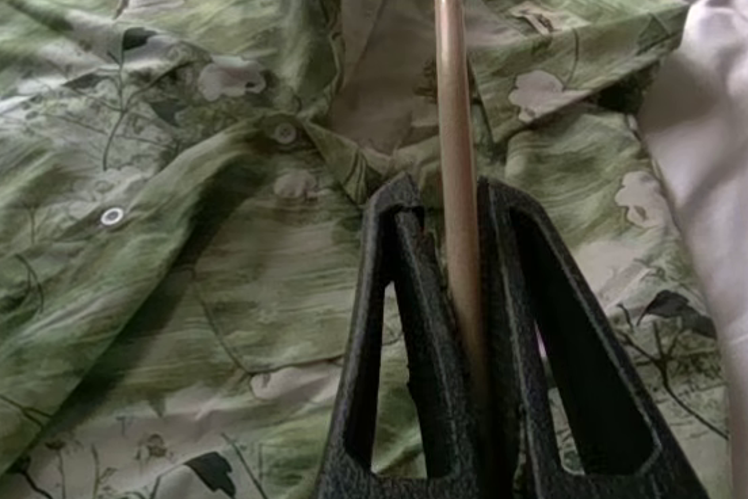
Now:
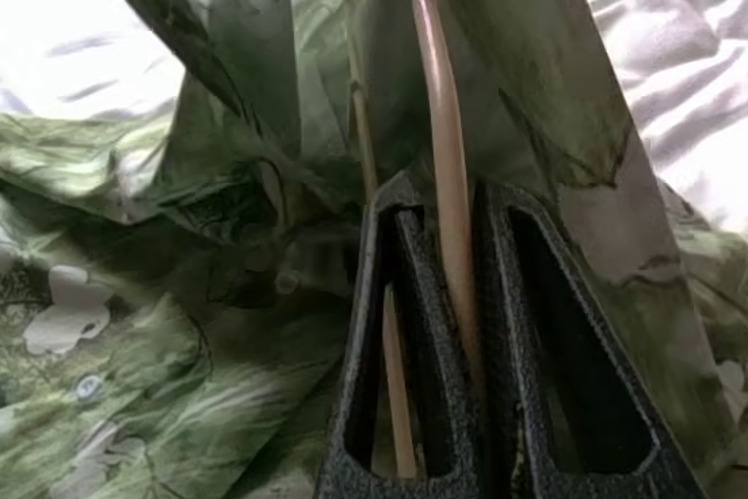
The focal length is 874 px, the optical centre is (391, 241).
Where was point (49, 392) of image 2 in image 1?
out of view
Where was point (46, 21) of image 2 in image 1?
out of view
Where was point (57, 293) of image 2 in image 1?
out of view
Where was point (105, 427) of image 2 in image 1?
out of view
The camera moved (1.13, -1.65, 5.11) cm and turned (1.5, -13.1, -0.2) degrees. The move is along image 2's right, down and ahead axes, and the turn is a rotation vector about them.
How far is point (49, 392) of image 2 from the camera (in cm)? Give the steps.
In image 1: out of view, so can't triangulate
Depth by eye ≈ 39.6 cm
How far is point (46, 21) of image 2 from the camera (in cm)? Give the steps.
In image 1: out of view, so can't triangulate
Depth by eye ≈ 65.5 cm
